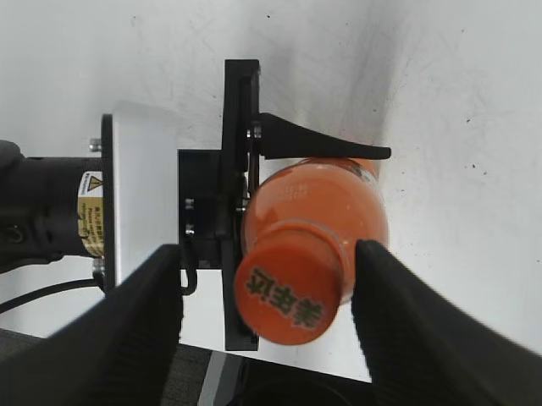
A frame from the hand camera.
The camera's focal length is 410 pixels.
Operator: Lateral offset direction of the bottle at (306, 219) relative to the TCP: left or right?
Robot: Right
